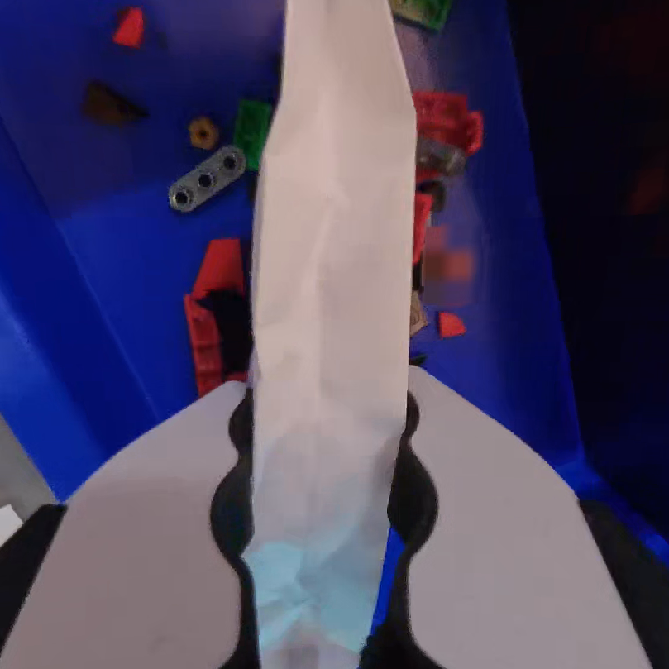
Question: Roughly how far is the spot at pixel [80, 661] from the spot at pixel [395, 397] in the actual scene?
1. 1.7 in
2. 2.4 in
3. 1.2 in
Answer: 2

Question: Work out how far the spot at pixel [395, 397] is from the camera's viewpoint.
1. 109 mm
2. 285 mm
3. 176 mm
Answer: 1

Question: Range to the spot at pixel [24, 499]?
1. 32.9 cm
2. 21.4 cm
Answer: 2

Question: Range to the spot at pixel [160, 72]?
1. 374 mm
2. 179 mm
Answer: 2

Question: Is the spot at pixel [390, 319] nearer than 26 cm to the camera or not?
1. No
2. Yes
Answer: 2

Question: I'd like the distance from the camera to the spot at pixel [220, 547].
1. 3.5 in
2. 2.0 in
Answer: 1

